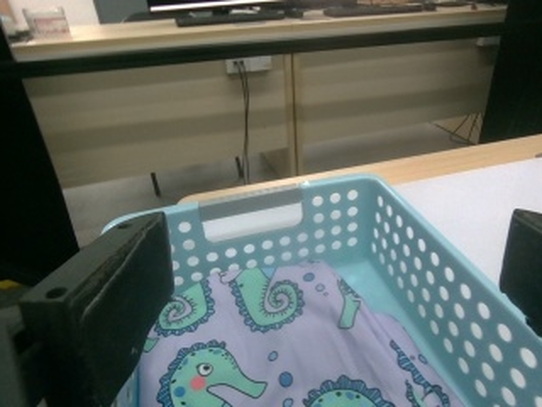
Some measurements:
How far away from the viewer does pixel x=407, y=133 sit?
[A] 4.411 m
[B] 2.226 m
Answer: [B]
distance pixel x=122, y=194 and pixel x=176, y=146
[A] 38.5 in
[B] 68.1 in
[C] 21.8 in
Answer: [C]
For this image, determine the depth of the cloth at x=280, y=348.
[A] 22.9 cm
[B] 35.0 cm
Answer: [A]
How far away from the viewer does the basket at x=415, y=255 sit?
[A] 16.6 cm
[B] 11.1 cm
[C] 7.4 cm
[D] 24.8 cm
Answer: [D]
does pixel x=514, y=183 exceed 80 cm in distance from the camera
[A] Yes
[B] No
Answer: [B]
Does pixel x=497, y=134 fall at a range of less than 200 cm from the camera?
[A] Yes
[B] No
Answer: [A]
